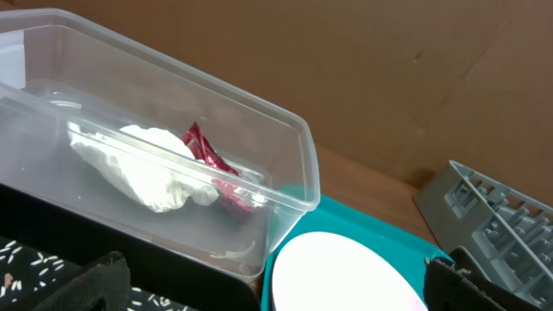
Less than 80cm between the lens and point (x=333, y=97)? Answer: Yes
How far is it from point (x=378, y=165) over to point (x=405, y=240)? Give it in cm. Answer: Approximately 23.1cm
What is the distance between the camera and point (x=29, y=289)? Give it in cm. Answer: Approximately 20.3cm
